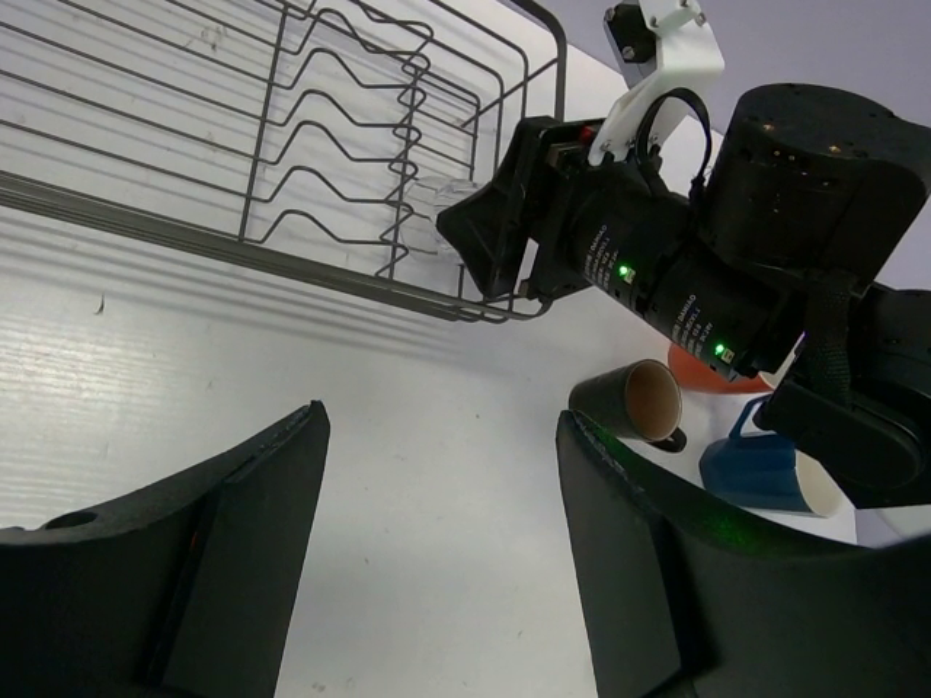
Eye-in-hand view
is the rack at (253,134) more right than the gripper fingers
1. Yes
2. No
2. No
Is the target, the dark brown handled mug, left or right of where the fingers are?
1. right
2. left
1. right
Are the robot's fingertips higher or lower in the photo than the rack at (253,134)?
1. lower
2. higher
1. lower
